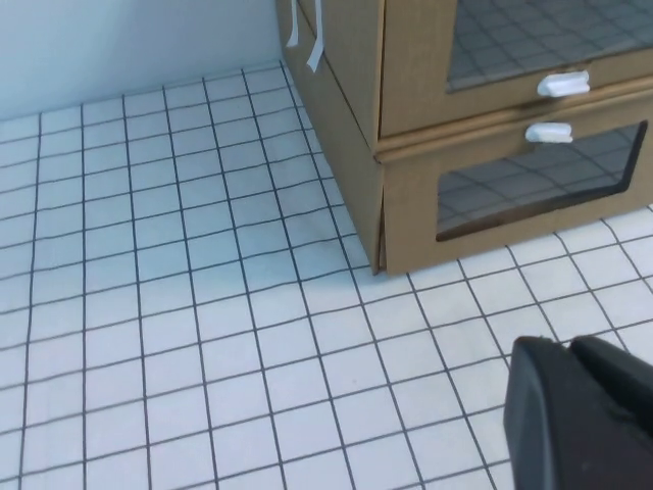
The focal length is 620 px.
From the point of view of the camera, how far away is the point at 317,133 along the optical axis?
2.128 feet

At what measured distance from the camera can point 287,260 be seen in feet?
1.870

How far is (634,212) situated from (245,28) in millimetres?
450

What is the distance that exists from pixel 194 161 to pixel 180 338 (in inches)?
8.40

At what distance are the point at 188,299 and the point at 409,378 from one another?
207 millimetres

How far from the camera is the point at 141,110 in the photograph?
0.713 metres

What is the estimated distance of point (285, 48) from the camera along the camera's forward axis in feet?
2.328

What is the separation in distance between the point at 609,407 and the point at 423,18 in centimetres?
32.5

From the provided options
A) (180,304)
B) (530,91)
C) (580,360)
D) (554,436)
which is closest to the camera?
(554,436)

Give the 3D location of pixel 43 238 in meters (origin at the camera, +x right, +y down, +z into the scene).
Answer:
(-0.270, -0.015, 0.609)

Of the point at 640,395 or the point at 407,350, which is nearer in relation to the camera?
the point at 640,395

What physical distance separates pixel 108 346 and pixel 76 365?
0.029 meters

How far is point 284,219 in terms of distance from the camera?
23.58 inches

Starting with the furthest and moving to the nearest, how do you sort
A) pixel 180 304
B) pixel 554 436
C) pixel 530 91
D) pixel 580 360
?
pixel 180 304 → pixel 530 91 → pixel 580 360 → pixel 554 436

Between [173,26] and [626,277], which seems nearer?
[626,277]

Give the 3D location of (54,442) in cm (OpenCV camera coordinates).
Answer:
(-20.4, 14.5, 48.1)

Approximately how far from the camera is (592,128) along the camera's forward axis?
1.566 feet

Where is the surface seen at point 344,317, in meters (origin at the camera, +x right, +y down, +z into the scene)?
(0.021, 0.055, 0.529)

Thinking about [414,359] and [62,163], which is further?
[62,163]

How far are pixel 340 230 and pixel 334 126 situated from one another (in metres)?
0.098

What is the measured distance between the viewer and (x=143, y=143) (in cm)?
68.0

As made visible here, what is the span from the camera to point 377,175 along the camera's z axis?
1.486ft

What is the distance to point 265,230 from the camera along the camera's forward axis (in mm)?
594
